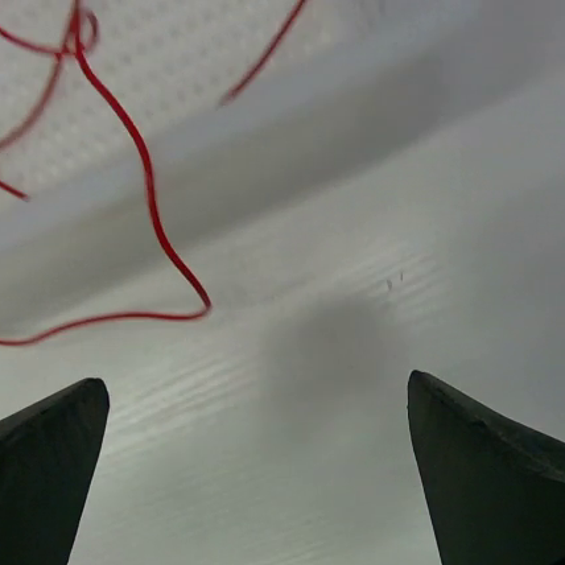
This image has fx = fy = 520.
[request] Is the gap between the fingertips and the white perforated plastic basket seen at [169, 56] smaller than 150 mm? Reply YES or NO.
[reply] NO
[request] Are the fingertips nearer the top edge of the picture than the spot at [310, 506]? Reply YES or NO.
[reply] YES
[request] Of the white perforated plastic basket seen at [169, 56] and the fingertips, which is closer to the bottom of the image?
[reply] the fingertips
